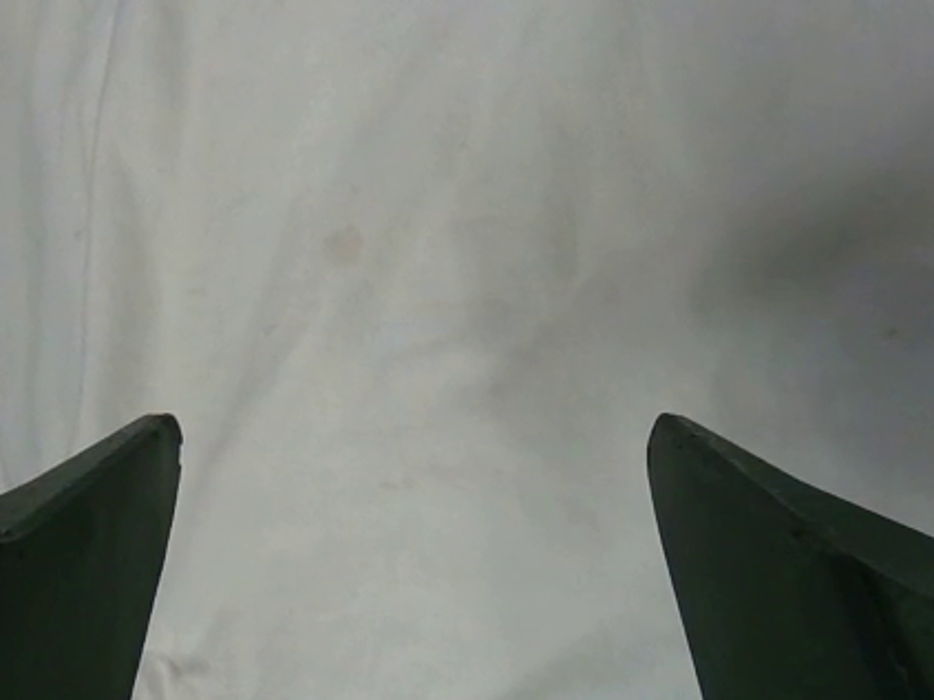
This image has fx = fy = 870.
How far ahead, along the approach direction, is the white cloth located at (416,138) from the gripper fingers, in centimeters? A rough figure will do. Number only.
9

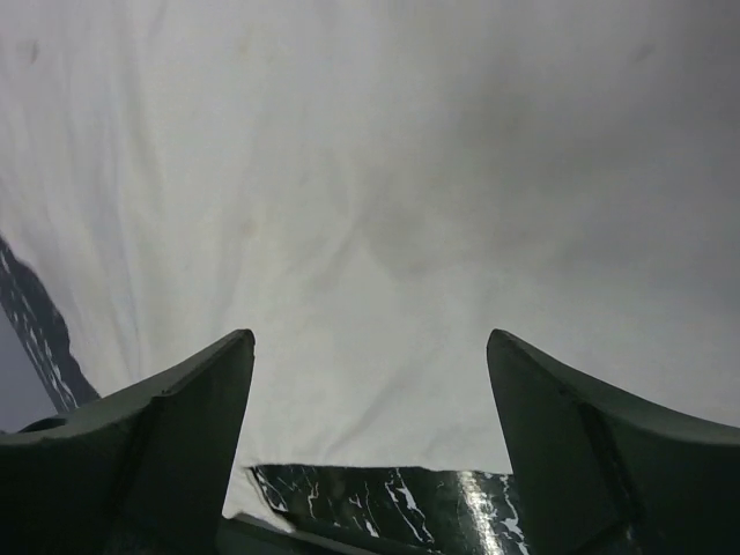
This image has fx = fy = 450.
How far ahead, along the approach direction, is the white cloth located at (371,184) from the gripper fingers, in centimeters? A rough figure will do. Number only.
8

